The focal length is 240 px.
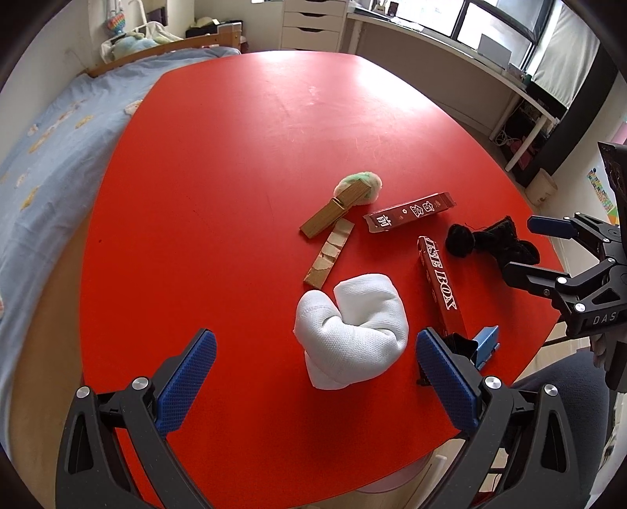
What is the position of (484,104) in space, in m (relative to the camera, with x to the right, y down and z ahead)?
(1.315, -1.262, 1.224)

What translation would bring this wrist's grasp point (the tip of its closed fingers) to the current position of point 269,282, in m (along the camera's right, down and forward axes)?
(-0.029, -0.024, 0.015)

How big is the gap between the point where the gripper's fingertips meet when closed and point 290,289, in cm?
2.9

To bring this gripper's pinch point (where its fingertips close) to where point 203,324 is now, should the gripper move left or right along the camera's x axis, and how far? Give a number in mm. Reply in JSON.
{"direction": "left", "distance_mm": 66}

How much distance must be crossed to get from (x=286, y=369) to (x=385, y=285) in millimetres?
70

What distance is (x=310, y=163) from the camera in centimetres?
20.1

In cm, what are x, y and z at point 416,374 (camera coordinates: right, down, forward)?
(6.1, 6.7, 12.8)

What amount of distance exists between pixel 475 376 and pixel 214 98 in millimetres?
391

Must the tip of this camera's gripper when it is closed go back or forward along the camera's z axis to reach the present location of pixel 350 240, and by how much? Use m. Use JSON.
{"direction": "forward", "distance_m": 0.037}

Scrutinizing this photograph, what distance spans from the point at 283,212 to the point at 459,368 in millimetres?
147

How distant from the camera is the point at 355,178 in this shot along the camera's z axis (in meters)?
0.17

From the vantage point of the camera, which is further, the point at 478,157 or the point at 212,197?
the point at 478,157

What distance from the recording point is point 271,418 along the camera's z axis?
10.8 centimetres

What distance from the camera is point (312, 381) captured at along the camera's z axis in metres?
0.11

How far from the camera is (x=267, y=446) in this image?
10.0cm

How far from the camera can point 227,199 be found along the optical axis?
0.17 m

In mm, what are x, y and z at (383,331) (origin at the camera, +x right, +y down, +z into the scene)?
(30, 30, 103)

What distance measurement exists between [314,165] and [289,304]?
5.02 inches

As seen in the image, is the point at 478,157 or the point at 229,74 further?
the point at 229,74

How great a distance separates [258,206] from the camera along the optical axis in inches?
6.75

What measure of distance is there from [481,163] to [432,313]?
0.26m

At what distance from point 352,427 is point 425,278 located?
4.38 inches

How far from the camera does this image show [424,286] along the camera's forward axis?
0.517 feet

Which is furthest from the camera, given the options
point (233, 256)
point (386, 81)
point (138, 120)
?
point (386, 81)

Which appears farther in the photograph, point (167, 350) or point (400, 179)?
point (400, 179)

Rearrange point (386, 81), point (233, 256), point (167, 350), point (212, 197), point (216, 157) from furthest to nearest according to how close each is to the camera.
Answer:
point (386, 81) → point (216, 157) → point (212, 197) → point (233, 256) → point (167, 350)

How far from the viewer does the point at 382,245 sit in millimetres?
169
